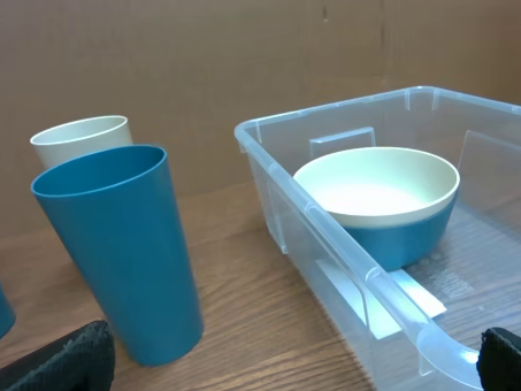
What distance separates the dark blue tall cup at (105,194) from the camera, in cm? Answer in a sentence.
The distance between the lens and the dark blue tall cup at (105,194) is 22.9 centimetres.
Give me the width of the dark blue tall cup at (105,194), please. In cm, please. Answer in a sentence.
In reality, the dark blue tall cup at (105,194) is 7.6 centimetres wide.
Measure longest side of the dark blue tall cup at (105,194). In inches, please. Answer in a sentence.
Measured end to end, the dark blue tall cup at (105,194) is approximately 7.0 inches.
